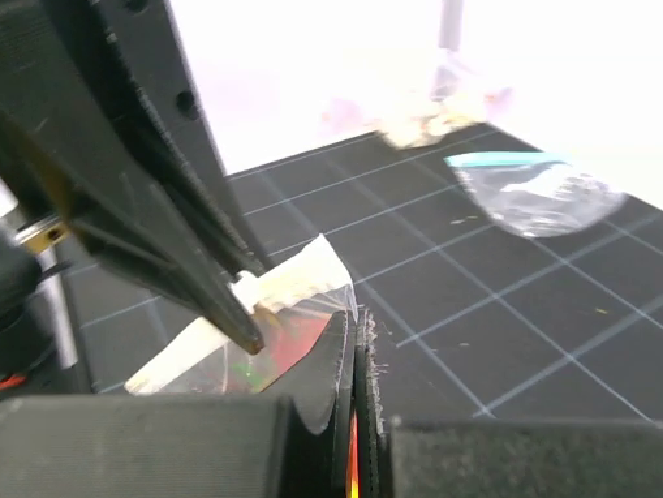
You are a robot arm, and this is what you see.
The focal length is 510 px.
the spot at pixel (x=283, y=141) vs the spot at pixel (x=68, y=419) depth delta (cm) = 83.0
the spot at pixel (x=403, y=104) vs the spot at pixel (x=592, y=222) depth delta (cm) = 21.3
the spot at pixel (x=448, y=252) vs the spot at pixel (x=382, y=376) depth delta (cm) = 51.4
